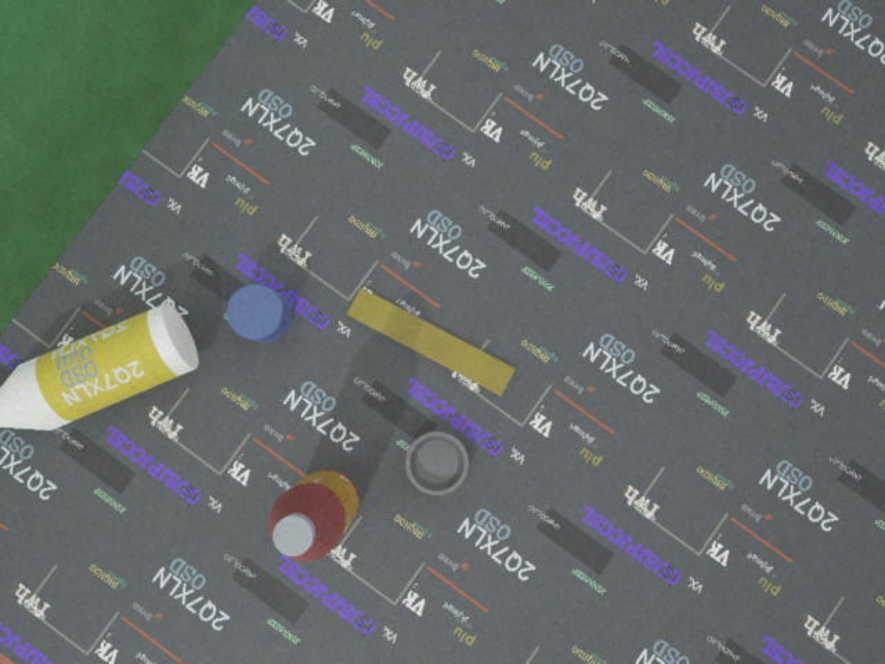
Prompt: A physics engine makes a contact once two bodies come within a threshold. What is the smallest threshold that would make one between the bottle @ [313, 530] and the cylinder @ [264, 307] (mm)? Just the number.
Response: 137

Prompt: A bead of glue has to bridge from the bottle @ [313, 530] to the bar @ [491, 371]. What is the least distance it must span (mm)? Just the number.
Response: 141

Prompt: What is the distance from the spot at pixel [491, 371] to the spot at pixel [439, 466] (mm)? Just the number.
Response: 108

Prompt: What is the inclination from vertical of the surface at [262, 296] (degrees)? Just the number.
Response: 89

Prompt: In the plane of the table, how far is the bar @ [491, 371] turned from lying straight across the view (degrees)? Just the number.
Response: 28

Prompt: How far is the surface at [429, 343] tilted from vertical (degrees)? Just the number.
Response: 90

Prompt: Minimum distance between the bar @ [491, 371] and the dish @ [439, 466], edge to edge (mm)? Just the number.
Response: 58

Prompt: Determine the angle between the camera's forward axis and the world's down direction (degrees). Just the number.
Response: 4

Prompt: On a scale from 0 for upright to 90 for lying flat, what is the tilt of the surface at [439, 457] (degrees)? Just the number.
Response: 90

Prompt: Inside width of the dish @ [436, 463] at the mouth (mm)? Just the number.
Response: 53

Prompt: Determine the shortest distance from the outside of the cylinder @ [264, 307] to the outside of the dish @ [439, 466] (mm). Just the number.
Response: 169

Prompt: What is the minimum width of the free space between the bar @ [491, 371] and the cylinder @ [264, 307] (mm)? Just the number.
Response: 56

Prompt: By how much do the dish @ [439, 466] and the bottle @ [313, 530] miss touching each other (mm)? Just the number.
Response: 53

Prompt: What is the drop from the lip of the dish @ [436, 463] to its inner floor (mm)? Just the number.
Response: 13

